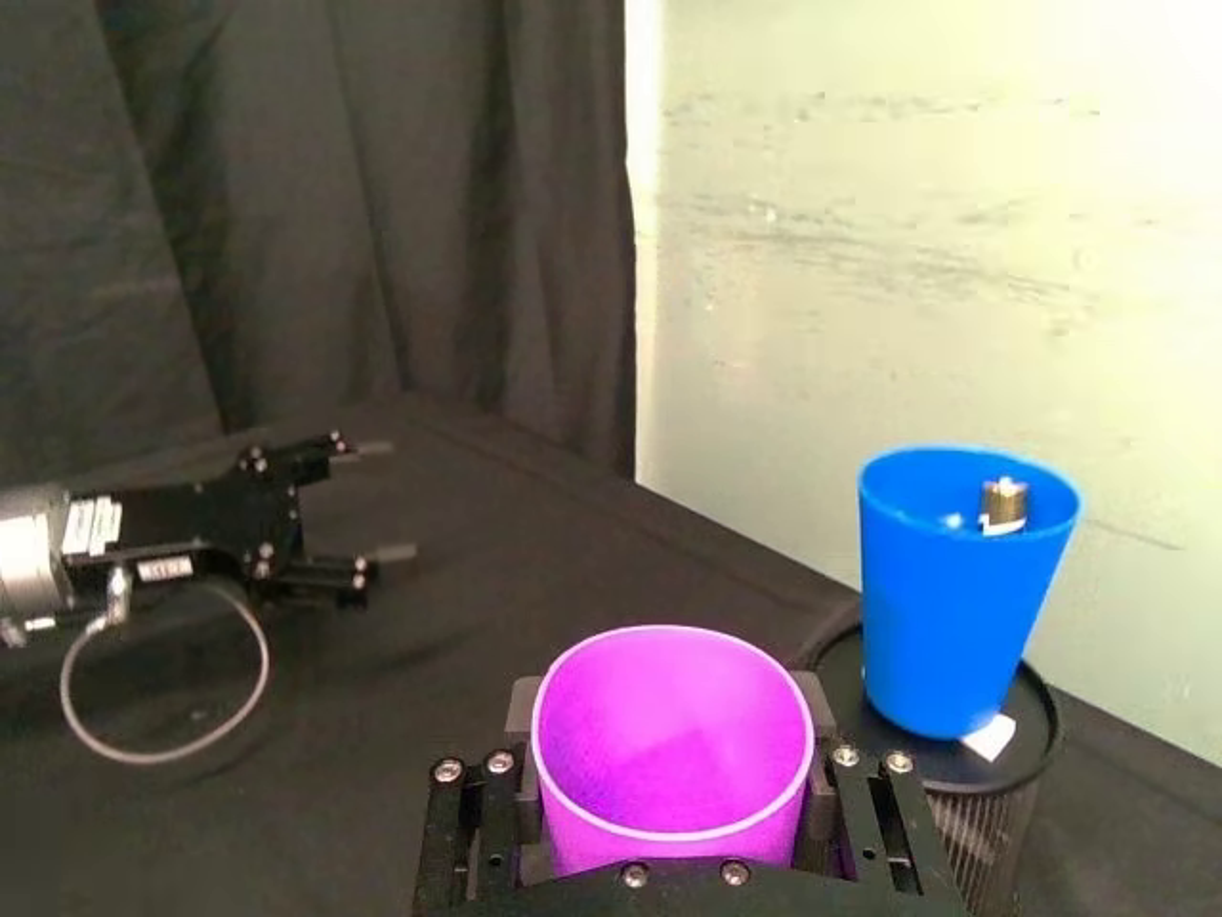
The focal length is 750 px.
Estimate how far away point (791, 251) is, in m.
0.802
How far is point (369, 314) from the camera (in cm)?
83.5
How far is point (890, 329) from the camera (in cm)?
74.1
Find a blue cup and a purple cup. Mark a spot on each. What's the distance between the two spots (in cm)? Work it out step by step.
Blue cup: at (951, 593), depth ≈ 21.4 cm
Purple cup: at (673, 734), depth ≈ 16.6 cm
Difference in the image plane ≈ 8.7 cm
Depth difference = 21.4 − 16.6 = 4.8 cm
Distance = √(difference in the image plane² + depth difference²) = √(8.7² + 4.8²) = 9.9 cm
